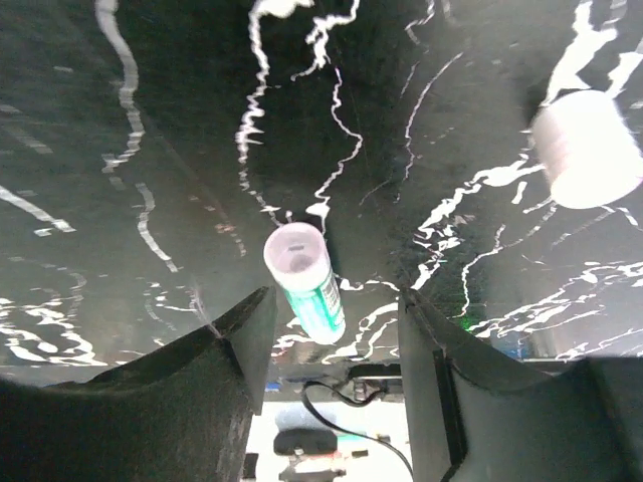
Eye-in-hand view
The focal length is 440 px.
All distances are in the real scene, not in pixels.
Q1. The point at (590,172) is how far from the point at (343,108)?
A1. Approx. 5.9 cm

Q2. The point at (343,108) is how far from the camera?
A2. Approx. 10.3 cm

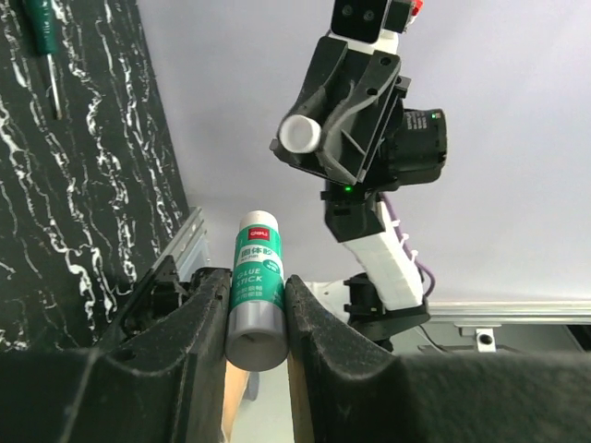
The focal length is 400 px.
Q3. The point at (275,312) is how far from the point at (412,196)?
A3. Approx. 75.3 cm

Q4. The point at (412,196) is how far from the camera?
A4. Approx. 83.3 cm

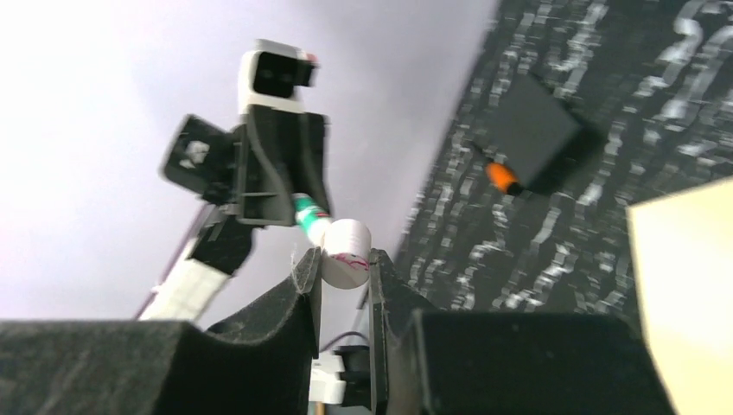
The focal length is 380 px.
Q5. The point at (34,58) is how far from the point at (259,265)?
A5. Approx. 52.1 cm

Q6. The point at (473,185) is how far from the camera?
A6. Approx. 63.0 cm

